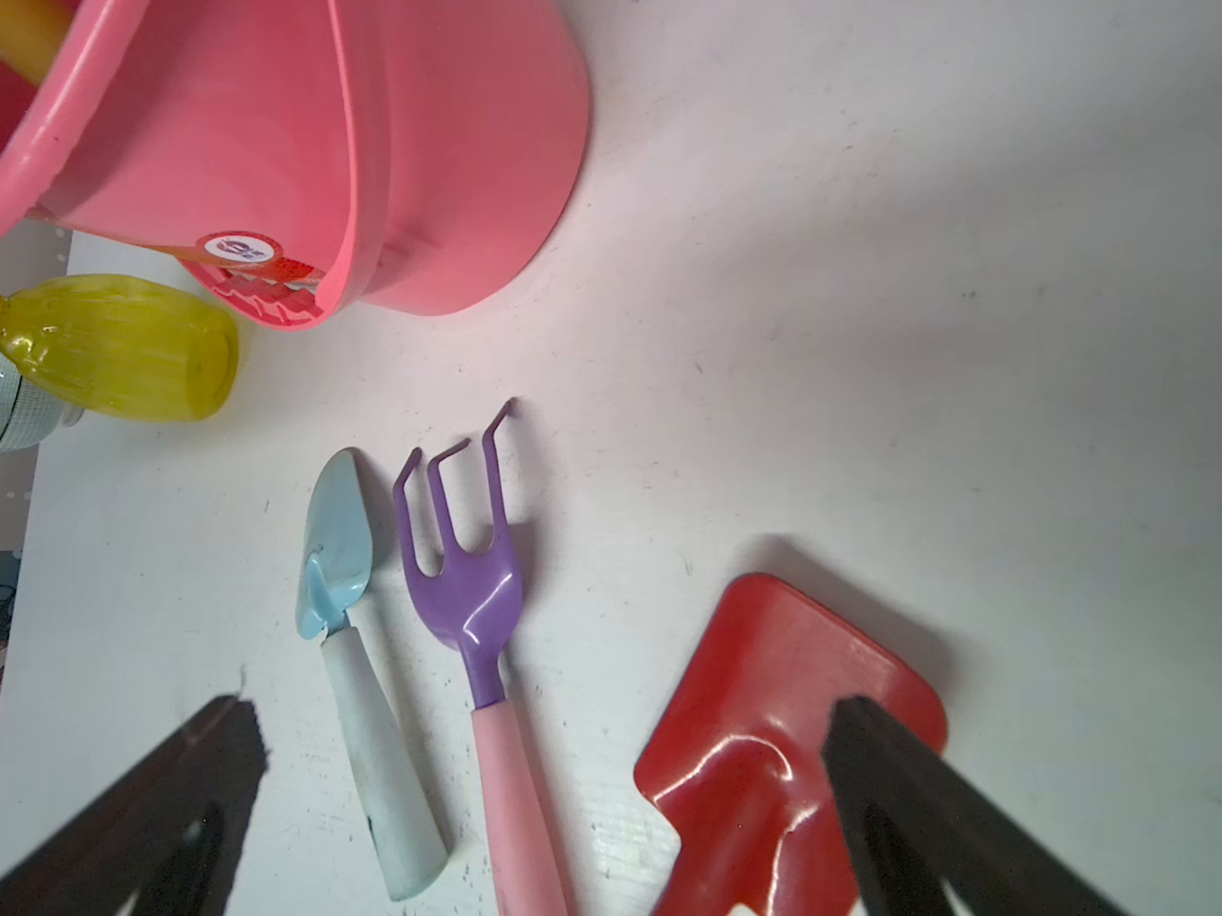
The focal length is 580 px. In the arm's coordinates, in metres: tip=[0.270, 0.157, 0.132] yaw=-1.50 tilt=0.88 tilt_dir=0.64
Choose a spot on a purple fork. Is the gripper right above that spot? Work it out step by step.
Purple fork: pixel (468, 602)
Where the gripper would land: (738, 641)
Error right in the picture ≈ -0.107 m
Error up in the picture ≈ 0.006 m
Picture right, in the arm's axes = (cos(yaw), sin(yaw)) = (cos(-1.50), sin(-1.50)) = (0.071, -0.997)
Picture up, in the arm's axes = (-sin(yaw), cos(yaw)) = (0.997, 0.071)
Move = error right · picture right + error up · picture up = -0.107 · (0.071, -0.997) + 0.006 · (0.997, 0.071) = (-0.002, 0.107) m
New position = tip + move = (0.270, 0.157) + (-0.002, 0.107) = (0.268, 0.264) m
Distance to move = √((-0.002)² + 0.107²) = 0.107 m
Lined up (within 0.02 m)? 0.107 ≥ 0.02, so no
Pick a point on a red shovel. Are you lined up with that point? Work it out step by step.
Red shovel: pixel (727, 770)
Where the gripper would land: (738, 641)
Error right in the picture ≈ -0.009 m
Error up in the picture ≈ -0.038 m
Picture right, in the arm's axes = (cos(yaw), sin(yaw)) = (cos(-1.50), sin(-1.50)) = (0.071, -0.997)
Picture up, in the arm's axes = (-sin(yaw), cos(yaw)) = (0.997, 0.071)
Move = error right · picture right + error up · picture up = -0.009 · (0.071, -0.997) + (-0.038) · (0.997, 0.071) = (-0.039, 0.006) m
New position = tip + move = (0.270, 0.157) + (-0.039, 0.006) = (0.231, 0.163) m
Distance to move = √((-0.039)² + 0.006²) = 0.039 m
Lined up (within 0.02 m)? 0.039 ≥ 0.02, so no
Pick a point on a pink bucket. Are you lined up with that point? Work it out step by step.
Pink bucket: pixel (308, 107)
Where the gripper would land: (738, 641)
Error right in the picture ≈ -0.072 m
Error up in the picture ≈ 0.134 m
Picture right, in the arm's axes = (cos(yaw), sin(yaw)) = (cos(-1.50), sin(-1.50)) = (0.071, -0.997)
Picture up, in the arm's axes = (-sin(yaw), cos(yaw)) = (0.997, 0.071)
Move = error right · picture right + error up · picture up = -0.072 · (0.071, -0.997) + 0.134 · (0.997, 0.071) = (0.128, 0.081) m
New position = tip + move = (0.270, 0.157) + (0.128, 0.081) = (0.398, 0.238) m
Distance to move = √(0.128² + 0.081²) = 0.151 m
Lined up (within 0.02 m)? 0.151 ≥ 0.02, so no
